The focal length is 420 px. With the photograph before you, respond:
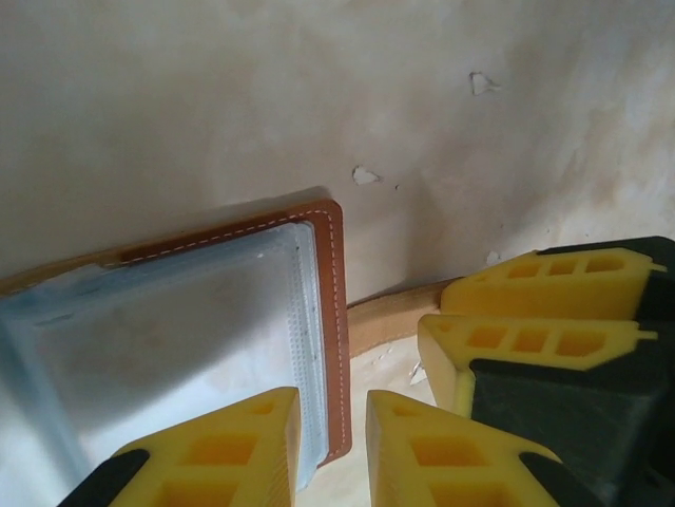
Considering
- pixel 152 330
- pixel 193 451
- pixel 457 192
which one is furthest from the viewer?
pixel 457 192

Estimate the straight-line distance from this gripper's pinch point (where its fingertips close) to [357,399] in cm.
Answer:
7.3

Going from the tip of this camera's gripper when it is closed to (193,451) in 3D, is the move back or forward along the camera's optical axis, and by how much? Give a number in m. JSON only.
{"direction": "back", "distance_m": 0.026}

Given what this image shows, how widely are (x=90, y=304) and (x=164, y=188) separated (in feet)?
0.097

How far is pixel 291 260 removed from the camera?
0.108 metres

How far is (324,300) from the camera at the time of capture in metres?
0.124

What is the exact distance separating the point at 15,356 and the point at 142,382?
25 millimetres

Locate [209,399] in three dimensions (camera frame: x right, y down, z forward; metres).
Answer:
(-0.031, 0.037, 0.107)

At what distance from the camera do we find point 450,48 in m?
0.123

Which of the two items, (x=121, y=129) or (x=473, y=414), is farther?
(x=473, y=414)

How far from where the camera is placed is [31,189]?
3.18 inches

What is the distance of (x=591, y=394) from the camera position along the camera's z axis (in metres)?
0.083

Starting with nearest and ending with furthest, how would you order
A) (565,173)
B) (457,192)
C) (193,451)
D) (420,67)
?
(193,451) → (420,67) → (457,192) → (565,173)

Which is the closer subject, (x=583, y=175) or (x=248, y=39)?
(x=248, y=39)

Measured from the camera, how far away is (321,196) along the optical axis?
0.118 meters

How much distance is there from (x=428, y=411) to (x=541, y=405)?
0.032 meters

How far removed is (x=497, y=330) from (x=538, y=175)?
0.289 ft

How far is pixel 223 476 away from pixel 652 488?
0.302 feet

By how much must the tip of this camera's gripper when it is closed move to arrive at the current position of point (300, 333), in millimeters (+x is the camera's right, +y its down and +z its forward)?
(-10, -12, 26)

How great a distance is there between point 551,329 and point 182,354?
3.61 inches

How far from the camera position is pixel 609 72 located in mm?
172

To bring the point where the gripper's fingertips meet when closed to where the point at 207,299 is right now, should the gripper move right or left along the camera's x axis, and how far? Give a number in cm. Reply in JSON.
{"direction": "left", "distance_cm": 2.9}

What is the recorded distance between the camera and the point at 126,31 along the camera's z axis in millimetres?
79

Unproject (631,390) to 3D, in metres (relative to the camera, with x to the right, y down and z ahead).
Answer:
(0.058, 0.026, 0.079)

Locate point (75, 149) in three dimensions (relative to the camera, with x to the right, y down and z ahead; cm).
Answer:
(-5.1, -2.1, 8.2)

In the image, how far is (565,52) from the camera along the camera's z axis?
0.499 ft
